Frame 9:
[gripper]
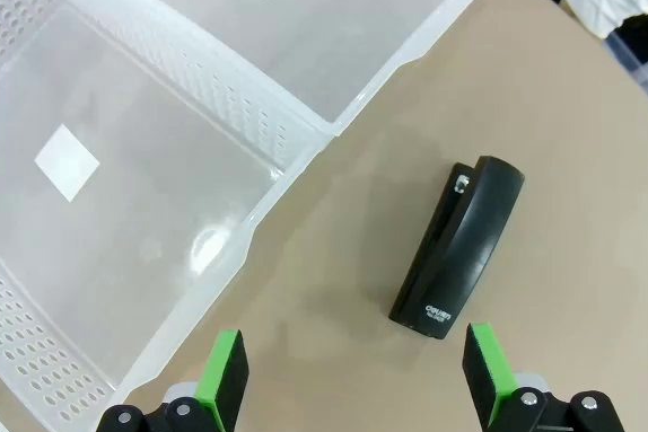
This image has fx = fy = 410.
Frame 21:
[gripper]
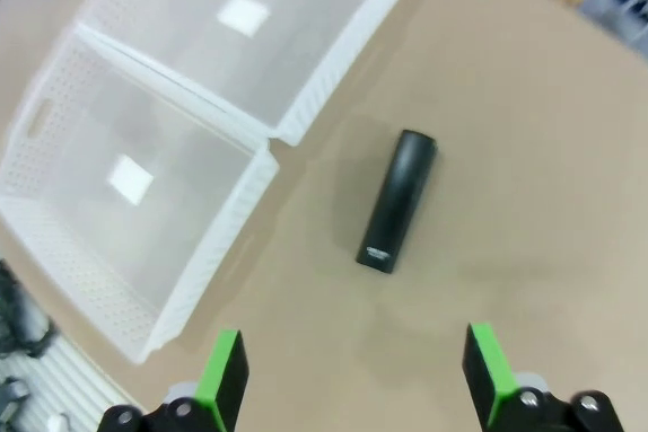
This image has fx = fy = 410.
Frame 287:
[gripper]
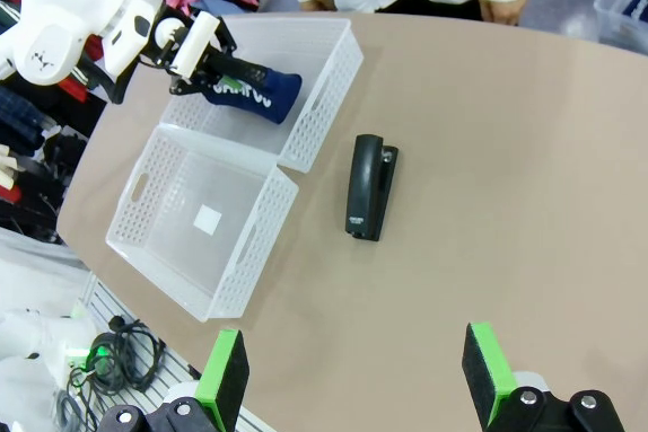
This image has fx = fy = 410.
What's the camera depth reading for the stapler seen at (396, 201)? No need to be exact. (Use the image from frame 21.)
0.31 m.
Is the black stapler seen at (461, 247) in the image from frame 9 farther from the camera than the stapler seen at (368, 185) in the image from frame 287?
No.
